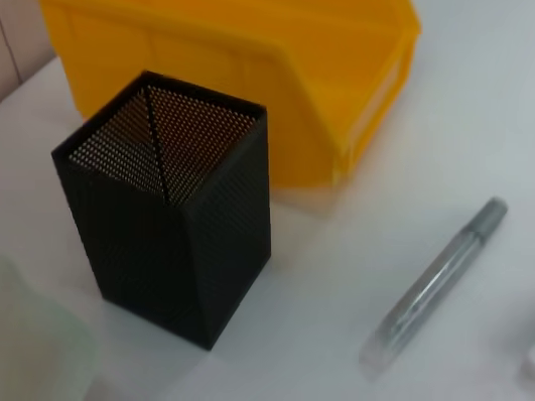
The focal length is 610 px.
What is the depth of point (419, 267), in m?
0.343
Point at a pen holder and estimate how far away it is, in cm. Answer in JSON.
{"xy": [163, 174], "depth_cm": 35.5}
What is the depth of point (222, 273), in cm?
29.4
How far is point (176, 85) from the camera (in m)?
0.302
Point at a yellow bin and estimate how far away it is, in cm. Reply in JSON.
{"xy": [289, 17], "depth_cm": 44.0}
